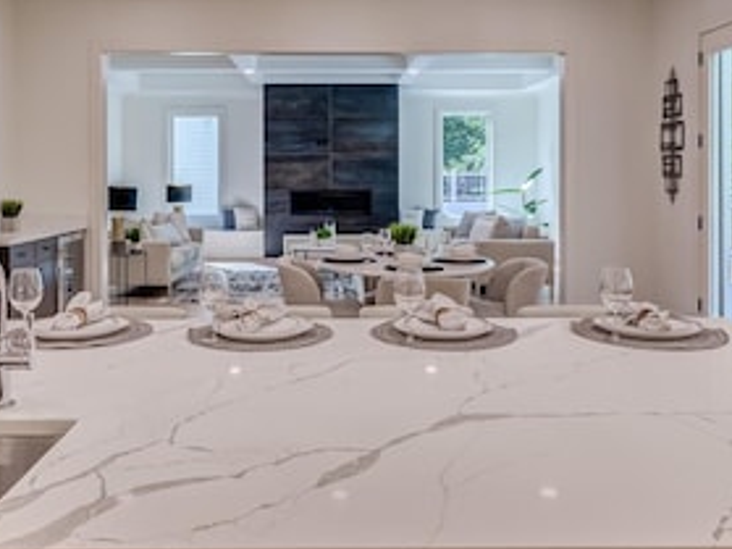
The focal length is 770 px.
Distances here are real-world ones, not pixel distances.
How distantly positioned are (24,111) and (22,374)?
4907 mm

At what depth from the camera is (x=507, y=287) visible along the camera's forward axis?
4.97 m

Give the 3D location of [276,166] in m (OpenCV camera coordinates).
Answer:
(-1.30, -1.58, 10.94)

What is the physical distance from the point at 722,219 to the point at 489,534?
4.77m

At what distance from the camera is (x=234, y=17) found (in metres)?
5.70

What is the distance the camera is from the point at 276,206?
10991mm

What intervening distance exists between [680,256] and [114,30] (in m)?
4.57

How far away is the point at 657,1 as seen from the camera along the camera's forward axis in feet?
19.3

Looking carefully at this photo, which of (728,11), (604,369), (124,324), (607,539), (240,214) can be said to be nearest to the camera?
(607,539)

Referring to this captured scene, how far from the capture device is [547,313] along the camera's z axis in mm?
2406

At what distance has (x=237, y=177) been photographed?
1186 cm

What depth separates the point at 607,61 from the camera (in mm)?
6018

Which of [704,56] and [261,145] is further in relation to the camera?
[261,145]

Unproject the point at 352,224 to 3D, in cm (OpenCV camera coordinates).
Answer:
(-20, -76, 1105)

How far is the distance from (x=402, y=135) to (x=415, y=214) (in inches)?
49.2

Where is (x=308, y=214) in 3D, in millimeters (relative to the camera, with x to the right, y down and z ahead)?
(-842, -903, 10999)

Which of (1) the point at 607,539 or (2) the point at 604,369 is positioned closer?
(1) the point at 607,539

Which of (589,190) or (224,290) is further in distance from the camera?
(589,190)

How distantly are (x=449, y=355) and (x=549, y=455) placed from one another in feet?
1.97

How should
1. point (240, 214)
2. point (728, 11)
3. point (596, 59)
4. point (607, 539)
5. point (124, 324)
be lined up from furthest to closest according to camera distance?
point (240, 214) > point (596, 59) > point (728, 11) > point (124, 324) > point (607, 539)

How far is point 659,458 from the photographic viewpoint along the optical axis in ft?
3.71

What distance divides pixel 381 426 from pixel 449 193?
1078cm

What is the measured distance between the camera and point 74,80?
5.78 m
